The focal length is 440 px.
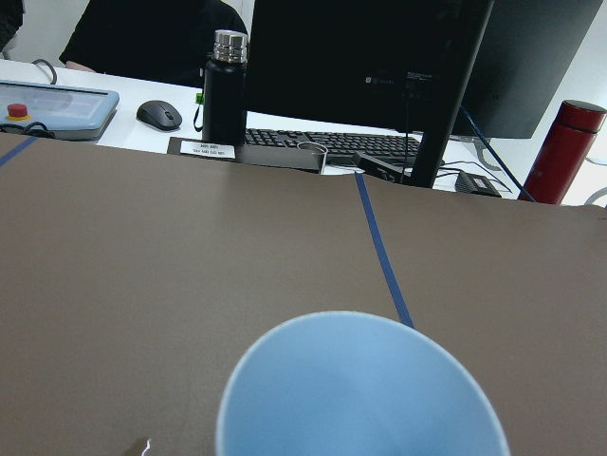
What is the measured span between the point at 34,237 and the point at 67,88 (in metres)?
0.645

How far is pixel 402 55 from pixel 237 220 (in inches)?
14.48

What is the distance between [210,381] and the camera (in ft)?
0.893

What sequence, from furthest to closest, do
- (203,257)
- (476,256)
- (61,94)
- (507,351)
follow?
(61,94)
(476,256)
(203,257)
(507,351)

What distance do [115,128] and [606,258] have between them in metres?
0.809

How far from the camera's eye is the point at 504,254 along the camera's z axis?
0.471m

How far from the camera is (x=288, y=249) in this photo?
0.410 metres

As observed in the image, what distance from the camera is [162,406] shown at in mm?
253

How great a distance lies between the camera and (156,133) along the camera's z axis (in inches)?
33.21

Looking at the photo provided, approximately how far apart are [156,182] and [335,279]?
0.753ft

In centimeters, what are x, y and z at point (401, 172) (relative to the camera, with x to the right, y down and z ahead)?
(16.2, -8.9, 72.6)

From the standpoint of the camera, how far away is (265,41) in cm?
58.5

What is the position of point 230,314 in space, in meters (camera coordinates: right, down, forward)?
(-0.054, 0.066, 0.325)

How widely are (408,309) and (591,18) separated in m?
0.605

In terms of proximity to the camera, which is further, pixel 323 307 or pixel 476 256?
pixel 476 256

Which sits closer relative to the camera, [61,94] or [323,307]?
[323,307]

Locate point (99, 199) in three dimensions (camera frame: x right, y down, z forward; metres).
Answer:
(-0.201, -0.027, 0.430)

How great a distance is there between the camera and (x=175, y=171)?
1.665 ft

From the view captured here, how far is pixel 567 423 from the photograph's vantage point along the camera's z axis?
11.47 inches

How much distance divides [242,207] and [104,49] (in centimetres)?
106.8

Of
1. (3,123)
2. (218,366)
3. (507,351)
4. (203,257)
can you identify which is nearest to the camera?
(218,366)

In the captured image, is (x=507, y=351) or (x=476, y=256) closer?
(x=507, y=351)

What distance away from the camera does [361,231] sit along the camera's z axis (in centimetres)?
46.2
